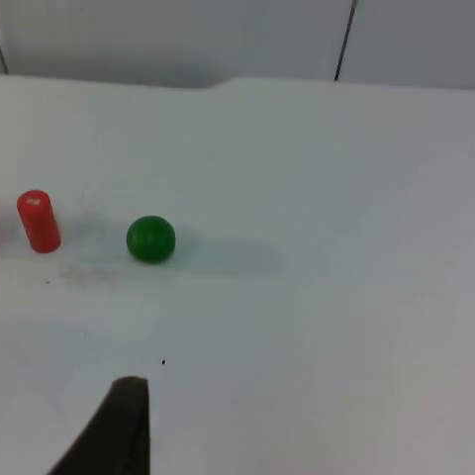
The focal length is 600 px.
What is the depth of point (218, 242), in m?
0.570
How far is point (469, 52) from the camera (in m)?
0.666
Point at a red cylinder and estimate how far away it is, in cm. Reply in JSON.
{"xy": [33, 203], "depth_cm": 52.1}
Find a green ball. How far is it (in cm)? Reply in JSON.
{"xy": [151, 233], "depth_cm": 53.0}
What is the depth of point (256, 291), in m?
0.537
